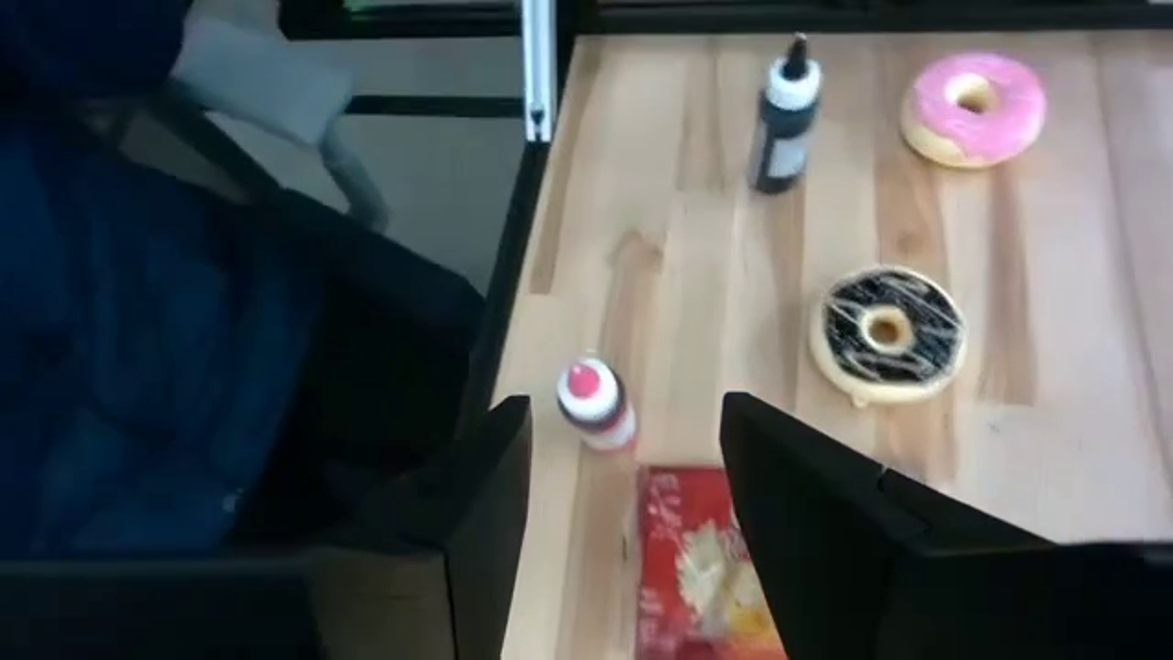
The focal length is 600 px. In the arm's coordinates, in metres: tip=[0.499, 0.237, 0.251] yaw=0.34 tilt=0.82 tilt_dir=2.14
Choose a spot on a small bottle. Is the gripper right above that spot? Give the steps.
Small bottle: pixel (596, 409)
Spot straight below the gripper: (705, 540)
Error right in the picture ≈ -0.042 m
Error up in the picture ≈ 0.052 m
Picture right, in the arm's axes = (cos(yaw), sin(yaw)) = (cos(0.34), sin(0.34)) = (0.943, 0.333)
Picture up, in the arm's axes = (-sin(yaw), cos(yaw)) = (-0.333, 0.943)
Move = error right × picture right + error up × picture up = -0.042 × (0.943, 0.333) + 0.052 × (-0.333, 0.943) = (-0.057, 0.035) m
New position = tip + move = (0.499, 0.237) + (-0.057, 0.035) = (0.442, 0.272) m
Length of the move = √((-0.057)² + 0.035²) = 0.067 m
Lined up (within 0.02 m)? 0.067 ≥ 0.02, so no
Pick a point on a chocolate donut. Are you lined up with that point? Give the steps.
Chocolate donut: pixel (889, 323)
Spot straight below the gripper: (705, 540)
Error right in the picture ≈ 0.113 m
Error up in the picture ≈ 0.115 m
Picture right, in the arm's axes = (cos(yaw), sin(yaw)) = (cos(0.34), sin(0.34)) = (0.943, 0.333)
Picture up, in the arm's axes = (-sin(yaw), cos(yaw)) = (-0.333, 0.943)
Move = error right × picture right + error up × picture up = 0.113 × (0.943, 0.333) + 0.115 × (-0.333, 0.943) = (0.068, 0.146) m
New position = tip + move = (0.499, 0.237) + (0.068, 0.146) = (0.567, 0.383) m
Length of the move = √(0.068² + 0.146²) = 0.161 m
Lined up (within 0.02 m)? 0.161 ≥ 0.02, so no
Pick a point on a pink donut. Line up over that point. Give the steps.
Pink donut: pixel (975, 101)
Spot straight below the gripper: (705, 540)
Error right in the picture ≈ 0.195 m
Error up in the picture ≈ 0.265 m
Picture right, in the arm's axes = (cos(yaw), sin(yaw)) = (cos(0.34), sin(0.34)) = (0.943, 0.333)
Picture up, in the arm's axes = (-sin(yaw), cos(yaw)) = (-0.333, 0.943)
Move = error right × picture right + error up × picture up = 0.195 × (0.943, 0.333) + 0.265 × (-0.333, 0.943) = (0.096, 0.315) m
New position = tip + move = (0.499, 0.237) + (0.096, 0.315) = (0.595, 0.552) m
Length of the move = √(0.096² + 0.315²) = 0.329 m
Lined up before the move (within 0.02 m)? 0.329 ≥ 0.02, so no
